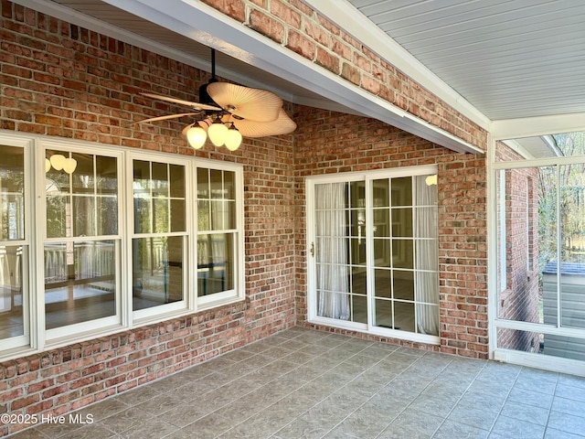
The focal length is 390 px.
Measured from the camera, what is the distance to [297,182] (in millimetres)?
6105

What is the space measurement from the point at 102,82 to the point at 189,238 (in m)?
1.85

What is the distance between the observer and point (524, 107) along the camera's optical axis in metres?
4.09

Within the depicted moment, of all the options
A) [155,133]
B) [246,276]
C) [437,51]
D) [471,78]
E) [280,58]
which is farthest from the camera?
[246,276]

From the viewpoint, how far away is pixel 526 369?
4289 millimetres

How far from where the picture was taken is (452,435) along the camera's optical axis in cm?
301

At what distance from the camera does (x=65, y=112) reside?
3.46 m

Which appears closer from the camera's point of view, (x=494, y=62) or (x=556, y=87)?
(x=494, y=62)

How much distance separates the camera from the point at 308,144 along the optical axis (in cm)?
598

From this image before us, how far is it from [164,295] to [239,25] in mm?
3541

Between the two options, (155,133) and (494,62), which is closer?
(494,62)

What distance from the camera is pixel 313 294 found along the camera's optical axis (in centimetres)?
605

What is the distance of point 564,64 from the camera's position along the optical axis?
2965 mm

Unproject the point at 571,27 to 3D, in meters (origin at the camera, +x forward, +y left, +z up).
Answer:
(2.36, -1.67, 1.15)

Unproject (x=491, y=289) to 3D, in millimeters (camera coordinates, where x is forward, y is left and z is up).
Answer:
(4551, -2295, -807)

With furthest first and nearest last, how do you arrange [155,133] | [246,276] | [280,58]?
[246,276]
[155,133]
[280,58]

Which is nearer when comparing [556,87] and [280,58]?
[280,58]

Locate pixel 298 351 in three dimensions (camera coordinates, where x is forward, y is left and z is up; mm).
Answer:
(4969, -75, -1665)

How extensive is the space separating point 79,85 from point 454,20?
10.3 feet

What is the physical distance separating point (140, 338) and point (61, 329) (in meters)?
0.72

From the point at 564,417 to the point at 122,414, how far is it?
3.72 metres

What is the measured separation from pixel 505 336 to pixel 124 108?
16.1 ft

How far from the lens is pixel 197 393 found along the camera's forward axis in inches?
150
